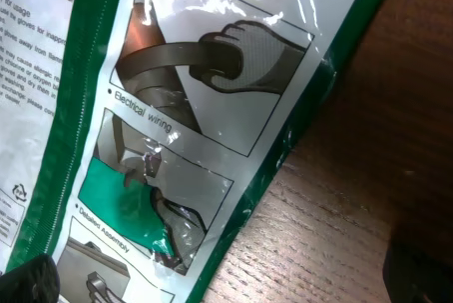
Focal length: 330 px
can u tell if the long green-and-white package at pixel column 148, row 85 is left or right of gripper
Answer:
left
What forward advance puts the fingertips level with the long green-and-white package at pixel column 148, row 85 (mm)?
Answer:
29
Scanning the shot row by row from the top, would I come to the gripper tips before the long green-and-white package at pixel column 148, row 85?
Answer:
no
